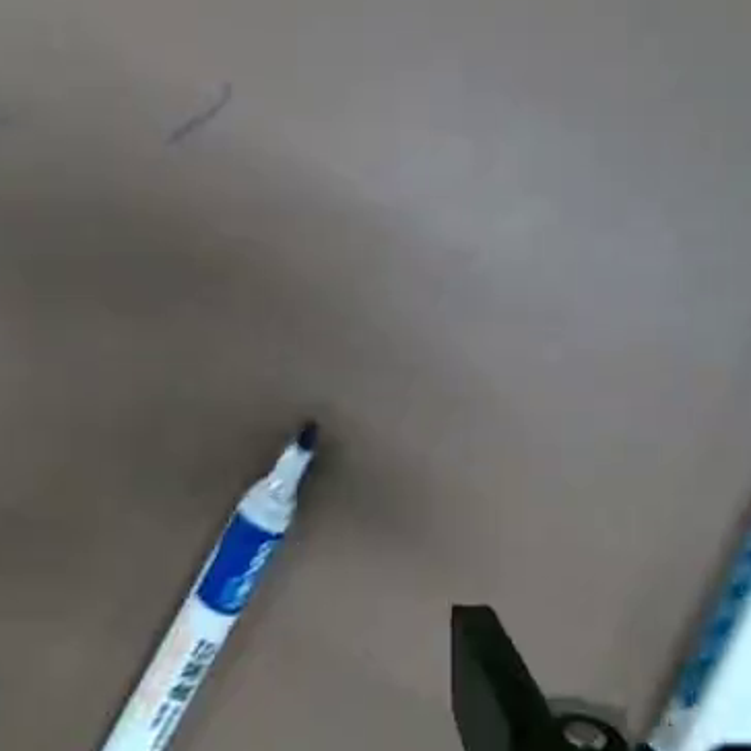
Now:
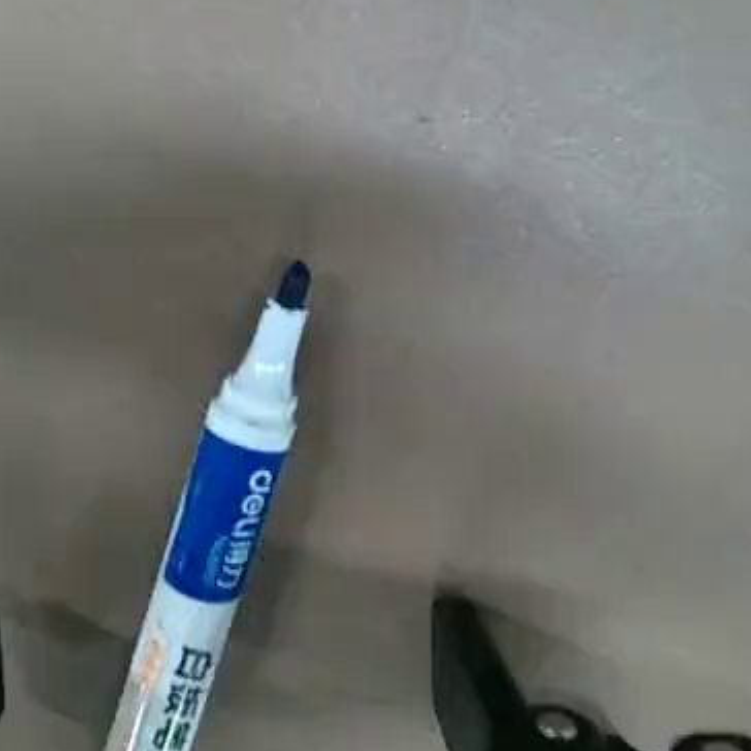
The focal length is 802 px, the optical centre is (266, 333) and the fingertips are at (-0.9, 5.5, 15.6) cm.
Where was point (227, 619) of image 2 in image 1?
[230, 625]
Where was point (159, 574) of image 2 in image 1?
[191, 592]
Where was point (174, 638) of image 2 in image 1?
[194, 633]
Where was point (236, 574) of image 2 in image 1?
[241, 599]
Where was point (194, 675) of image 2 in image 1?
[203, 656]
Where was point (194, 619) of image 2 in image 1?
[209, 623]
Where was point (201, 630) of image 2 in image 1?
[212, 629]
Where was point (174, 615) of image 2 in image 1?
[196, 618]
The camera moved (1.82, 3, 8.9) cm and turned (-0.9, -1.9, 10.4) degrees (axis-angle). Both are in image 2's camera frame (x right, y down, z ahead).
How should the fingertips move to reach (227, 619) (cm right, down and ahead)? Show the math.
Same point in image 1: (230, 625)
Lens distortion: small
Corrected for the turn = (230, 625) rotated by (0.9, 1.9, -10.4) degrees = (308, 610)
Parallax in x = 308 − 227 = 81 px
Pixels from centre = 308 − 266 = 42 px
Depth = (focal length × move right − pixels from centre × move ahead) ÷ parallax = (802 × 1.82 − 42 × 8.9) ÷ 81 = (1459.64 − 373.8) ÷ 81 = 1085.84 ÷ 81 = 13.4 cm
Right of the camera = (x − centre x) × depth ÷ focal length = (227 − 266) × 13.4 ÷ 802 = -0.7 cm
Down from the camera = (y − centre y) × depth ÷ focal length = (619 − 333) × 13.4 ÷ 802 = 4.8 cm
Offset = (right, down, depth) − fingertips = (-0.7, 4.8, 13.4) − (-0.9, 5.5, 15.6) = (0.2, -0.7, -2.2) cm
Would the fingertips close on that exact spot? yes
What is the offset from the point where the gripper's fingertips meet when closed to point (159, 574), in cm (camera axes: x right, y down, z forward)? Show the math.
Same point in image 1: (191, 592)
Lens distortion: small
Corrected for the turn = (191, 592) rotated by (0.9, 1.9, -10.4) degrees = (264, 585)
Parallax in x = 264 − 159 = 105 px
Pixels from centre = 264 − 266 = -2 px
Depth = (focal length × move right − pixels from centre × move ahead) ÷ parallax = (802 × 1.82 − (-2) × 8.9) ÷ 105 = (1459.64 − (-17.8)) ÷ 105 = 1477.44 ÷ 105 = 14.1 cm
Right of the camera = (x − centre x) × depth ÷ focal length = (159 − 266) × 14.1 ÷ 802 = -1.9 cm
Down from the camera = (y − centre y) × depth ÷ focal length = (574 − 333) × 14.1 ÷ 802 = 4.2 cm
Offset = (right, down, depth) − fingertips = (-1.9, 4.2, 14.1) − (-0.9, 5.5, 15.6) = (-1.0, -1.3, -1.5) cm
Would the fingertips close on that exact spot? maybe
